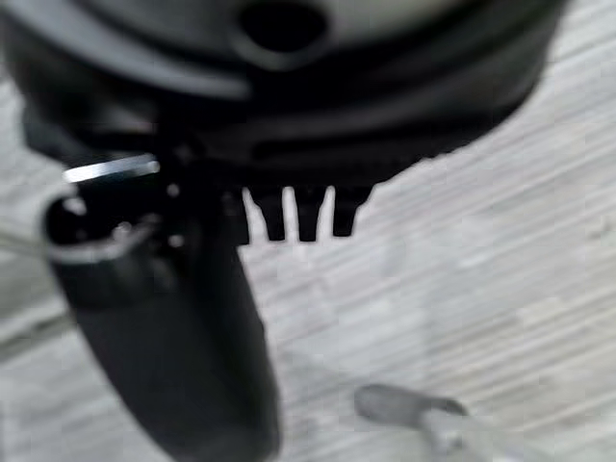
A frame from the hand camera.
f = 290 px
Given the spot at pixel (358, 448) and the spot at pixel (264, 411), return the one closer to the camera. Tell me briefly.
the spot at pixel (264, 411)
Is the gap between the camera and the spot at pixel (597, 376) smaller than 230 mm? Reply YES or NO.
NO
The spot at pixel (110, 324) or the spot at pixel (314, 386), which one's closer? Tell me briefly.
The spot at pixel (110, 324) sits closer.
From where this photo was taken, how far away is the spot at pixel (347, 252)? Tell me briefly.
Approximately 641 mm.
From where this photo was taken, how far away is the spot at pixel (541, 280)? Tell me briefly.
The depth is 535 mm.
